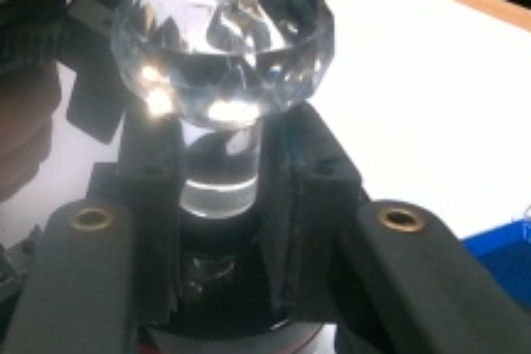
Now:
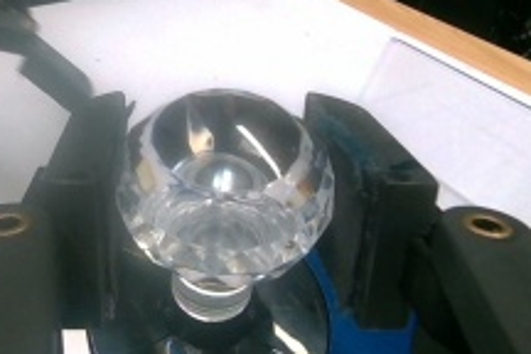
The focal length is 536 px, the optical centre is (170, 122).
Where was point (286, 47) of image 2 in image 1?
[437, 66]
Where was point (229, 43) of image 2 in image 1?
[368, 59]
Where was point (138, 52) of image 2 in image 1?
hidden
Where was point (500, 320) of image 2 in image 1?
on the gripper
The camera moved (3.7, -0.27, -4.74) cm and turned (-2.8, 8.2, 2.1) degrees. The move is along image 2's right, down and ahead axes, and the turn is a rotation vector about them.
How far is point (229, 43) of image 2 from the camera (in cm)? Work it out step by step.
In image 1: (368, 59)
Lens distortion: small
Without the rotation = (368, 59) rotated by (2.8, -8.2, -2.1) degrees = (283, 30)
Disparity in x = 283 - 229 = 54 px
Pixels from centre = 283 - 170 = 113 px
Depth = (focal length × move right - pixels from centre × move ahead) / disparity = (536 × 3.7 - 113 × (-4.74)) / 54 = (1983.2 - (-535.62)) / 54 = 2518.82 / 54 = 46.6 cm
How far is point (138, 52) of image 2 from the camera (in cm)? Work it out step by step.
In image 1: hidden, so can't triangulate
Depth ≈ 44.3 cm
